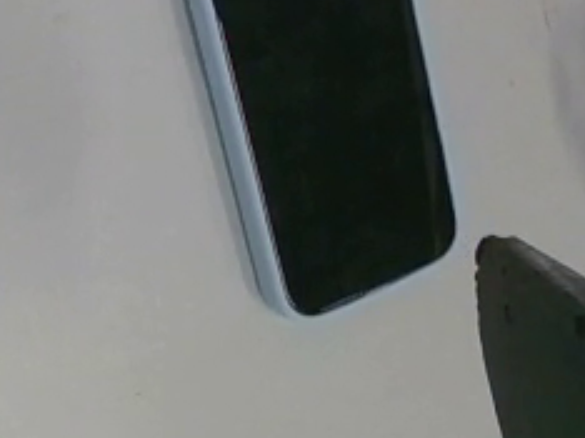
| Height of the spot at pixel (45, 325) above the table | 0.0 inches. |
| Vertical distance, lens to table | 10.5 inches. |
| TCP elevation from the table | 5.3 inches. |
